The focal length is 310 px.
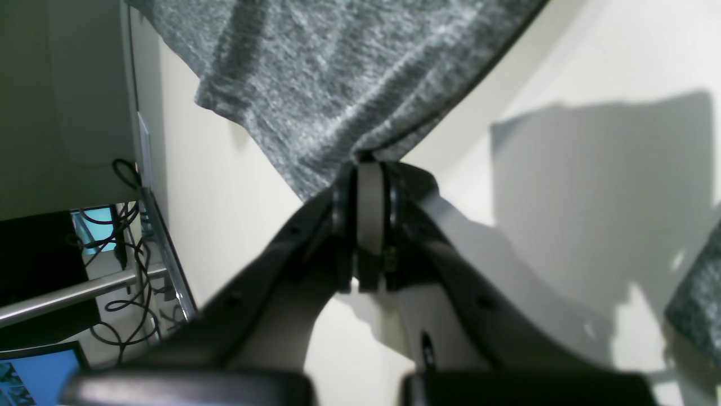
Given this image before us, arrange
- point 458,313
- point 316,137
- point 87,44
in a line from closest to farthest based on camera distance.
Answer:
point 458,313 → point 316,137 → point 87,44

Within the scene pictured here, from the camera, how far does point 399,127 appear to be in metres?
0.116

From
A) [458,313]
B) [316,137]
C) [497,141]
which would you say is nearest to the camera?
[458,313]

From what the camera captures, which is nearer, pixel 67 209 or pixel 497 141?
pixel 497 141

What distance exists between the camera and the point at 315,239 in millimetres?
87

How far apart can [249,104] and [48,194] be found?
63.3cm

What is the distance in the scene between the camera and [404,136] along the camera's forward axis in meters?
0.118

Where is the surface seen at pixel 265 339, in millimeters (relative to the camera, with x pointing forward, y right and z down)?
(62, -21, 27)

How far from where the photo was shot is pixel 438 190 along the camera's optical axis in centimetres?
10.9

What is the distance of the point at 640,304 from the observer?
0.076 meters

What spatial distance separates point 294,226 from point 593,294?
8.4 cm

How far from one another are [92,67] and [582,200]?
712 millimetres

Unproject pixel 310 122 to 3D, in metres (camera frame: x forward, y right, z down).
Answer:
(0.159, -0.030, -0.044)

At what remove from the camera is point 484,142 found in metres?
0.094

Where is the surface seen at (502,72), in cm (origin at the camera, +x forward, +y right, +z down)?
(8.6, 3.8, -3.8)

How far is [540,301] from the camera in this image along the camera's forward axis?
92mm

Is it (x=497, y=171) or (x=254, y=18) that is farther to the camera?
(x=254, y=18)

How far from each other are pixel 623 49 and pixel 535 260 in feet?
0.186

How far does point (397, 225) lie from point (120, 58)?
66.9 centimetres

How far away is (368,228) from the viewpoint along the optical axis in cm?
9.3

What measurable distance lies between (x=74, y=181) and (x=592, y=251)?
31.61 inches

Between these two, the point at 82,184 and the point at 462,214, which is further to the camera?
the point at 82,184

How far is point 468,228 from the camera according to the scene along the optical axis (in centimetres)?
10.4
